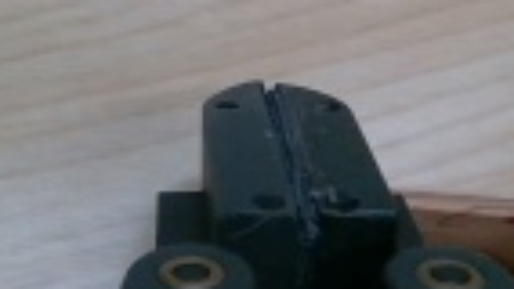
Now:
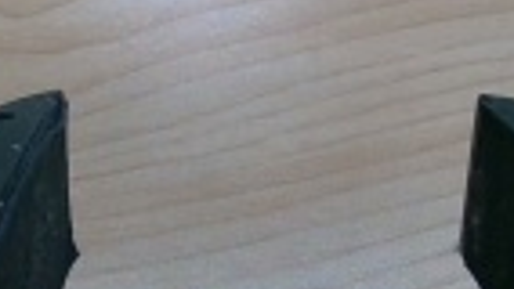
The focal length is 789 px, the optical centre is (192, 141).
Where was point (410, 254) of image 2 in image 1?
hidden
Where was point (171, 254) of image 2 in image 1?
[80, 154]
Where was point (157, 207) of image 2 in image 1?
[63, 100]
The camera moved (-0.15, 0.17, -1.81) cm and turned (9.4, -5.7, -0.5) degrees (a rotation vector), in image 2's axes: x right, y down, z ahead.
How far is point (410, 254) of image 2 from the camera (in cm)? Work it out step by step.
Match in image 1: hidden, so can't triangulate
Depth by eye ≈ 13.4 cm
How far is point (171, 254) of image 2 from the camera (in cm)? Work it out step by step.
Match in image 1: (80, 154)
Lens distortion: small
Without the rotation = (80, 154) rotated by (-9.4, 5.7, 0.5) degrees = (158, 284)
Disparity in y = 284 − 254 = 30 px
Pixels from centre = 284 − 141 = 143 px
Depth = (focal length × move down − pixels from centre × move ahead) / disparity = (789 × 0.17 − 143 × (-1.81)) / 30 = (134.13 − (-258.83)) / 30 = 392.96 / 30 = 13.1 cm
